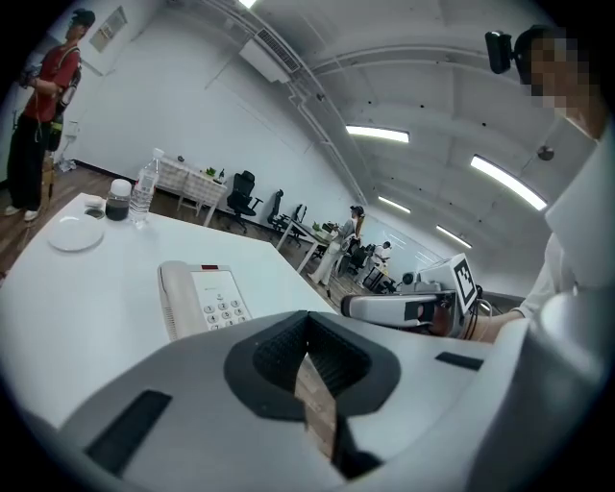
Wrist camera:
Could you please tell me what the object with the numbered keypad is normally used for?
It is normally used for making and receiving calls.
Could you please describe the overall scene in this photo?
This is a wide, fisheye view of a bright indoor room with white walls and long ceiling lights. In front is a white table holding several everyday items, with gripper equipment close to the camera. Several people, office chairs and other tables can be seen around the room.
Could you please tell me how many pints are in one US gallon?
There are 8 pints in one US gallon.
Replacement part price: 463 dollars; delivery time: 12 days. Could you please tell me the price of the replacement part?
463 dollars
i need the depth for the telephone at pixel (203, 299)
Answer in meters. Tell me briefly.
Roughly 0.23 m from the viewpoint.
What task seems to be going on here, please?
Handling tabletop items with grippers
